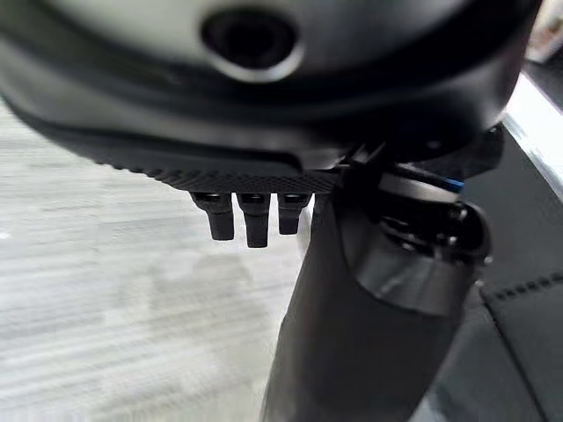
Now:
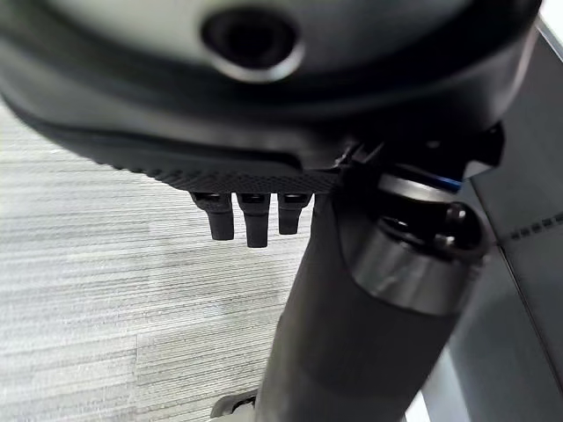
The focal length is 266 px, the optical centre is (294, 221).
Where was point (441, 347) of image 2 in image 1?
on the gripper
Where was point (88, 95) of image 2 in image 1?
on the gripper
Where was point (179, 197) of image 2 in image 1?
[154, 276]
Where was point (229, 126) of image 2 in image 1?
on the gripper
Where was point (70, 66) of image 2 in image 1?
on the gripper
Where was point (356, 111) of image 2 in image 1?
on the gripper
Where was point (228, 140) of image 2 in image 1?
on the gripper
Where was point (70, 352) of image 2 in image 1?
out of view
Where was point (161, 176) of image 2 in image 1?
on the gripper
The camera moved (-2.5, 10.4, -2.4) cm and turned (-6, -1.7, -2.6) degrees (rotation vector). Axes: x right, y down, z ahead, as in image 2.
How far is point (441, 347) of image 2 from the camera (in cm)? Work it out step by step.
Same point in image 1: it moves with the camera, so can't triangulate
Depth by eye ≈ 6.8 cm
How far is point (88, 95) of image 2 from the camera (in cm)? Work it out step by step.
Same point in image 1: it moves with the camera, so can't triangulate
Depth by eye ≈ 4.8 cm
